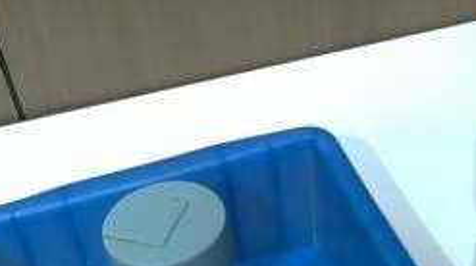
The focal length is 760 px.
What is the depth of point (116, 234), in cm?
28.9
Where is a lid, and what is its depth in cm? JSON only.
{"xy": [164, 234], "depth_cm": 28.7}
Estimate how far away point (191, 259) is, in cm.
27.8
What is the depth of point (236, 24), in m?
0.526
